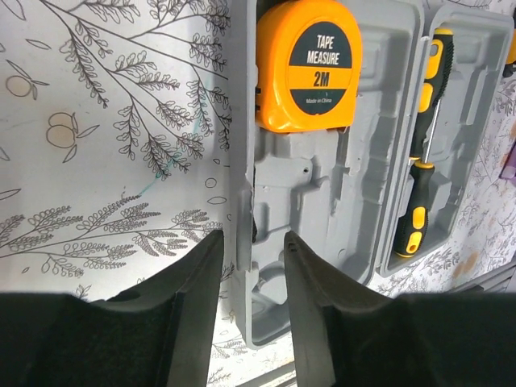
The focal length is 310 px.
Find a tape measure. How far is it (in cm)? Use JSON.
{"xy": [309, 43], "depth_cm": 13.4}
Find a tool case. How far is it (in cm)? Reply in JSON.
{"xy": [335, 185], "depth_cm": 20.3}
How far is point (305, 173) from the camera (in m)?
0.182
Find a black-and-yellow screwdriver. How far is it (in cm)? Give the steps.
Location: (413, 225)
Endpoints: (406, 257), (448, 30)
Size in the image = √((448 - 406)² + (257 - 30)²) = 231 px
True size ≈ 17.4 cm
Distance = focal length · true size / size in the image = 310 · 17.4 / 231 = 23.4 cm
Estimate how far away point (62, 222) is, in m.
0.128
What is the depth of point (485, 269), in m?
0.535
